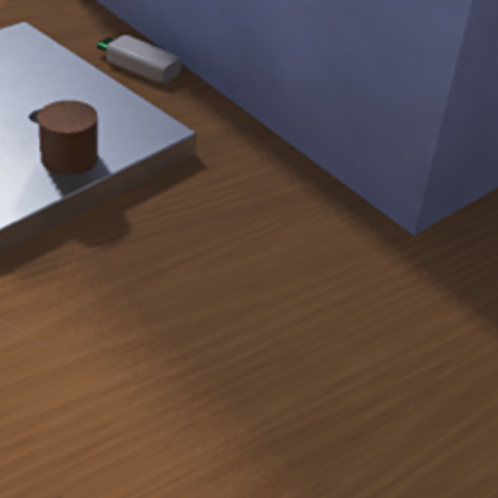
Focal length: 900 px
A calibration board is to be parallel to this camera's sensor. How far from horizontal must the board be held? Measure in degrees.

roughly 48°

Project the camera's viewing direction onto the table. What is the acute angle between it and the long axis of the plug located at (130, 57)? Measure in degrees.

roughly 62°

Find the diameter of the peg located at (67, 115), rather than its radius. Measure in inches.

roughly 0.7 inches

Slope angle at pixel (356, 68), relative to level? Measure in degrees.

roughly 90°

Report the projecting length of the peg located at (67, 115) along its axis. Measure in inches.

roughly 0.6 inches

